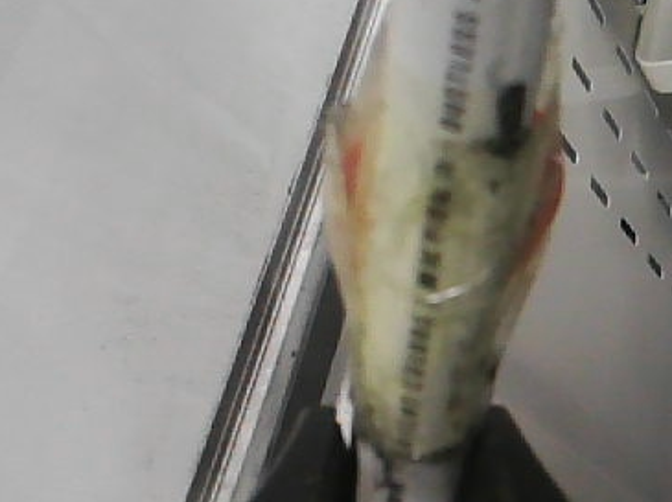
Query: Left or right: which lateral move takes the gripper away from the whiteboard located at 37,181?
(a) left
(b) right
Result: b
Query: The marker located at 451,181 stays put while the whiteboard located at 37,181 is moved to it. Is that move closer to the camera or farther from the camera?
(a) farther
(b) closer
Result: b
Query: When the whiteboard located at 37,181 is moved to the marker located at 451,181, does it go right or left in the photo?
(a) right
(b) left
Result: a
Query: Which vertical direction in the image takes the gripper away from the marker located at 451,181, down or up?
(a) up
(b) down
Result: b
